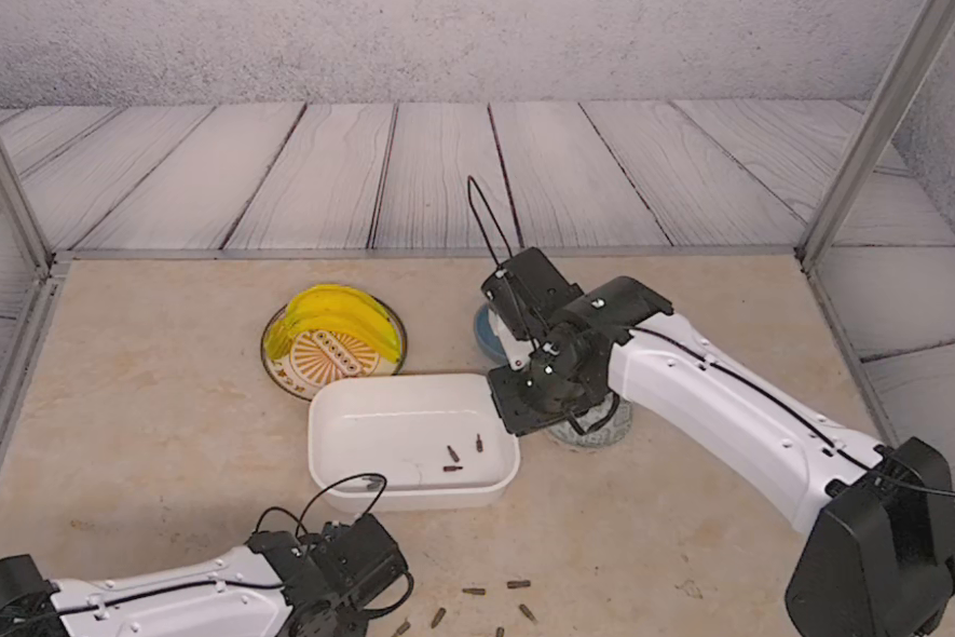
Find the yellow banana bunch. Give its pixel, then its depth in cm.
(324, 307), 109.3 cm
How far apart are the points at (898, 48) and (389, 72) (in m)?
0.632
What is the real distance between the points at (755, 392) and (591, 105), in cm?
63.1
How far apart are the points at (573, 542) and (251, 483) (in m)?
0.386
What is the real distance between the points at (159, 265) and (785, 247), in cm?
96.1
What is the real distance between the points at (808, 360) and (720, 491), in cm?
26.1
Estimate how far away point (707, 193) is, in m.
1.194
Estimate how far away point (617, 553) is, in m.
0.922
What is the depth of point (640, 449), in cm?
101.0
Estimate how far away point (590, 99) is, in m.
1.078
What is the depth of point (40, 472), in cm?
100.2
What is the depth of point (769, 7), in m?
0.977
